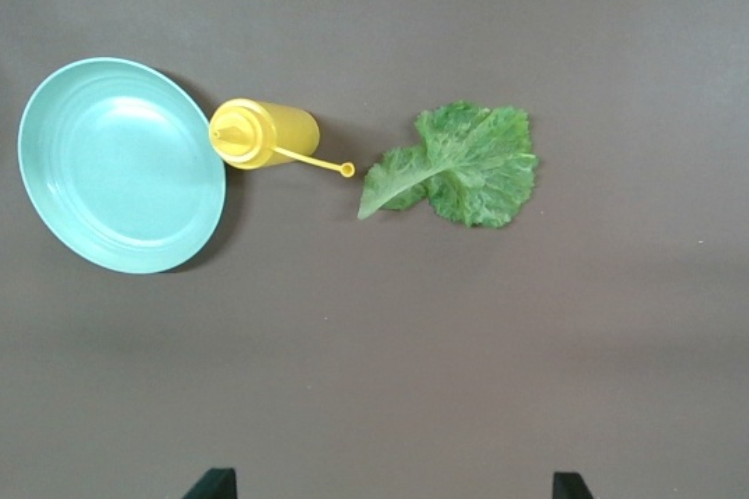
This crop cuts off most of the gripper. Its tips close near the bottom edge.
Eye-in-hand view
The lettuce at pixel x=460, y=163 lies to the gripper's right.
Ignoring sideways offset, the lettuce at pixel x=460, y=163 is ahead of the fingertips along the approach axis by 34.6 cm.
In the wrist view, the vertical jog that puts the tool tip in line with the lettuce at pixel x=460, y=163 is 13.4 cm up.
